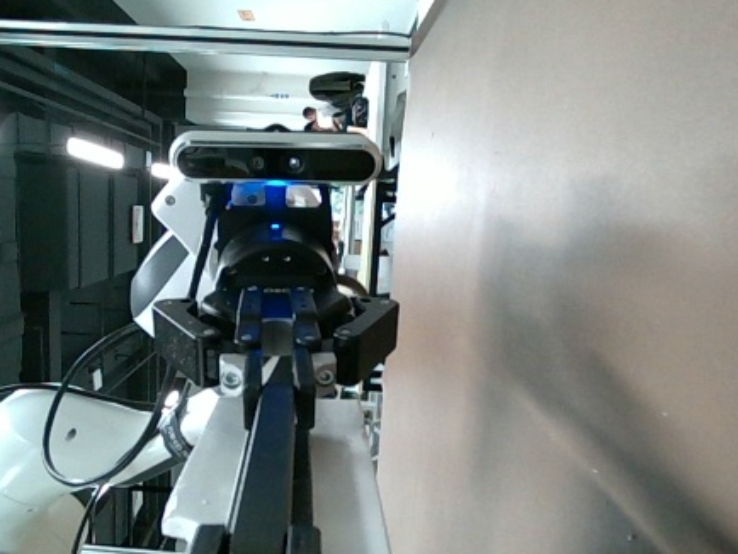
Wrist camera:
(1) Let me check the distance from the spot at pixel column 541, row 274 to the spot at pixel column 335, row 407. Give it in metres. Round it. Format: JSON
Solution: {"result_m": 0.24}
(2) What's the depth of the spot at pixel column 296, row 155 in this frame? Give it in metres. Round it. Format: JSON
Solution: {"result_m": 0.33}
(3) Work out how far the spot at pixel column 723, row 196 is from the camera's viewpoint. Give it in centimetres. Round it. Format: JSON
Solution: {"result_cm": 26}
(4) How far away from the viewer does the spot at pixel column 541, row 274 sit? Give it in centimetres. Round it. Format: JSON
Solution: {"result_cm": 47}
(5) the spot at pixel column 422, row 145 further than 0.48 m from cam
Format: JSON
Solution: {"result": true}
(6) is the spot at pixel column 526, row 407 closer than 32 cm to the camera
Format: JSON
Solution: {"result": false}
